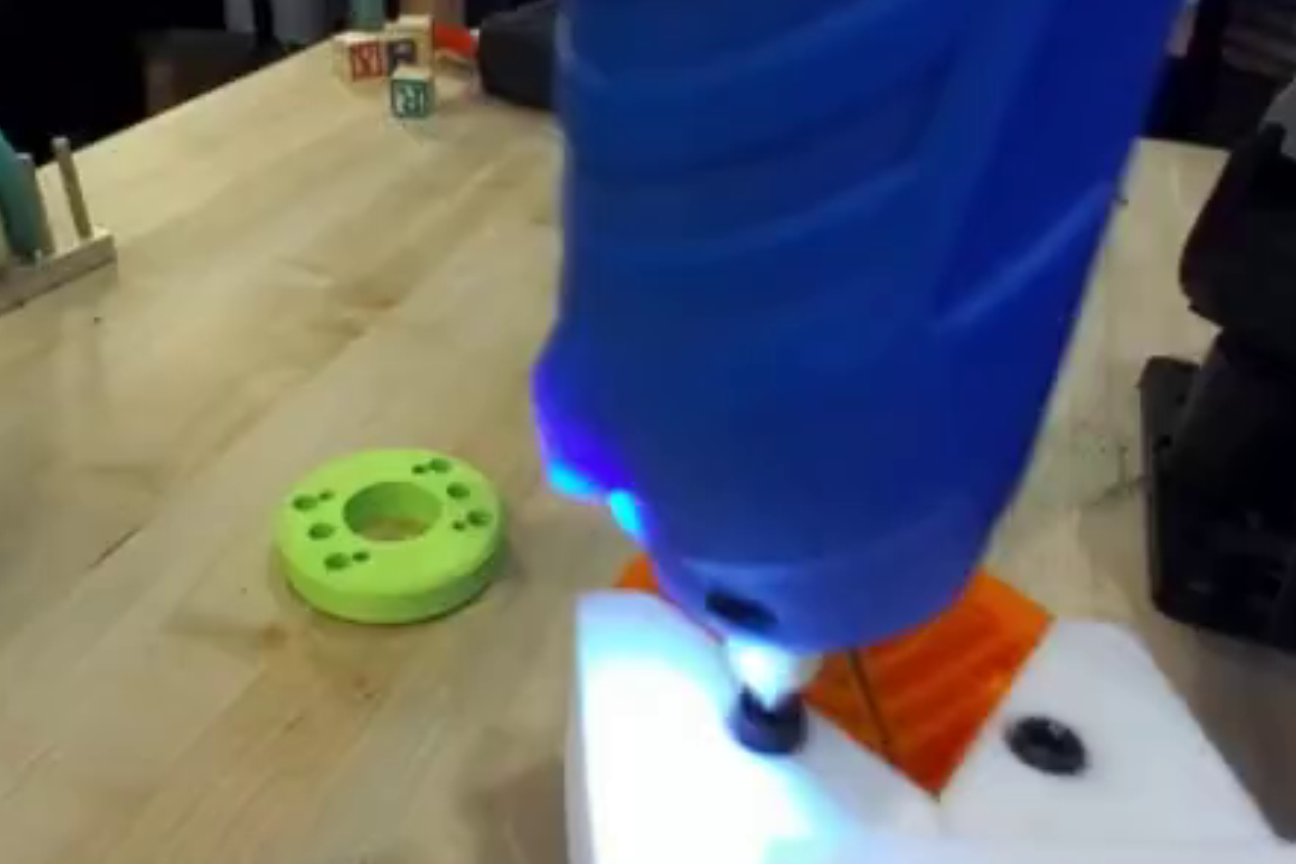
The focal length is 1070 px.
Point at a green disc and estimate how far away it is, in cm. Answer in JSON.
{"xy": [386, 533], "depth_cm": 42.9}
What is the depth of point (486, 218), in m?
0.69
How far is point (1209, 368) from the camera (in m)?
0.43
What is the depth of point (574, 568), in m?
0.42
